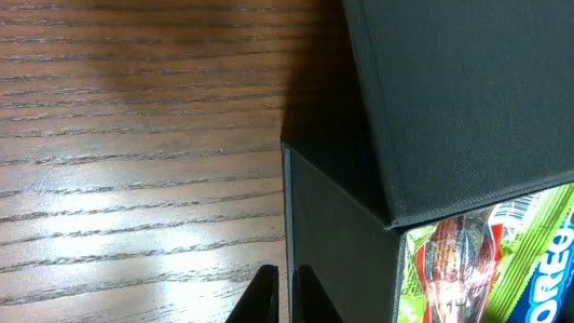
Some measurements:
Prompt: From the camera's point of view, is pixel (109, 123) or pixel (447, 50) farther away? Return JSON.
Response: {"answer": "pixel (109, 123)"}

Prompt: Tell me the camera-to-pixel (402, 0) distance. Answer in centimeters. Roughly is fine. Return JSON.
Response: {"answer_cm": 9}

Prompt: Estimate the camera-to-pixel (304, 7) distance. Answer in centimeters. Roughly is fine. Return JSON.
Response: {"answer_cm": 14}

